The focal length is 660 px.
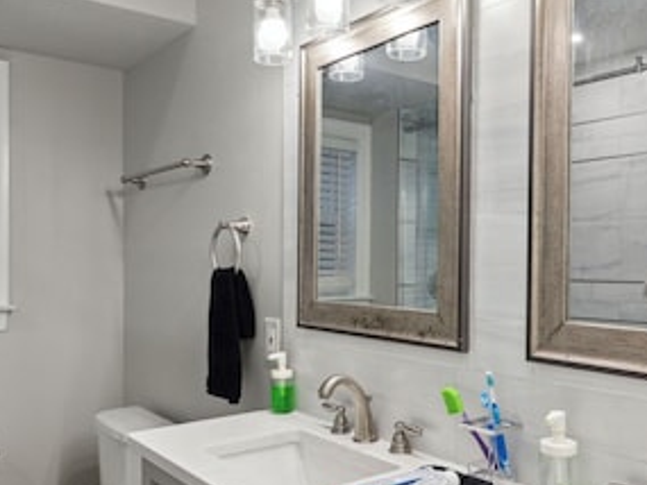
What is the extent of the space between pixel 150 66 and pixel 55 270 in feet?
3.02

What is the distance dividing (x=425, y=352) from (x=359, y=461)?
0.28 metres

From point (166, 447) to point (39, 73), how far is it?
1.86 m

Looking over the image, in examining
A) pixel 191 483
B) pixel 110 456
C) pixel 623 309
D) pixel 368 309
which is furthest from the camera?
pixel 110 456

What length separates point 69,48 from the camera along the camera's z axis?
8.71 feet

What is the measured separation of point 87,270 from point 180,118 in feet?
2.73

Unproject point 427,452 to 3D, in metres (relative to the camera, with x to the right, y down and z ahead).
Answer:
(0.23, 0.46, 1.43)

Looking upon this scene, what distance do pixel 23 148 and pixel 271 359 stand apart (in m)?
1.52

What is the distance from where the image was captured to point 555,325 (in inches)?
46.1

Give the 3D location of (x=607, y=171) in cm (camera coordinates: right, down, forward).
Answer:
(49, -12, 111)

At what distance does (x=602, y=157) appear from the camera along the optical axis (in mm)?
1120

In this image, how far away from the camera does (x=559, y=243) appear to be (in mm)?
1173

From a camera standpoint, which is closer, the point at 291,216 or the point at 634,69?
the point at 634,69

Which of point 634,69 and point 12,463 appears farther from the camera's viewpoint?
point 12,463

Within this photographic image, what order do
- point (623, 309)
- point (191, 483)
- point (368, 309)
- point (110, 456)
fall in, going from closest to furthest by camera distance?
point (623, 309) < point (191, 483) < point (368, 309) < point (110, 456)

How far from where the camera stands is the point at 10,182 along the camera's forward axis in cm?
268

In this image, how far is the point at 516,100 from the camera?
4.15 ft

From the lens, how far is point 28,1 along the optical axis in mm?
2199

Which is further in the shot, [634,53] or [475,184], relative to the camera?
[475,184]

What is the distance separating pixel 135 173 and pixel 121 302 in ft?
1.87

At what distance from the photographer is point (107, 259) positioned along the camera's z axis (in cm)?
291

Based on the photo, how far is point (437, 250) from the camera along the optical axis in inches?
56.2

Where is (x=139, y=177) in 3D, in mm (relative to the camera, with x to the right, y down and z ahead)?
(-711, -249, 2631)
